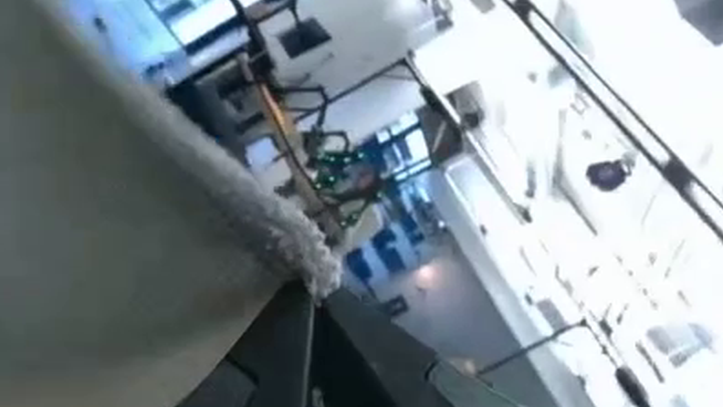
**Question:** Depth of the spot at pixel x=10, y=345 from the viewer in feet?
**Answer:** 0.4

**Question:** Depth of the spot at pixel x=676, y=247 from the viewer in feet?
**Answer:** 12.6

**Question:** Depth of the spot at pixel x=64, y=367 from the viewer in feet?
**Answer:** 0.4

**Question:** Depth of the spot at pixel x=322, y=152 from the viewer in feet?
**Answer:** 14.1

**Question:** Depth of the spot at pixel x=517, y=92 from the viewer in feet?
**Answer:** 15.0

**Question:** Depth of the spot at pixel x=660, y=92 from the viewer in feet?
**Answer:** 10.4

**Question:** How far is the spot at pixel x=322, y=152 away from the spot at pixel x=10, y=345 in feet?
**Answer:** 13.8

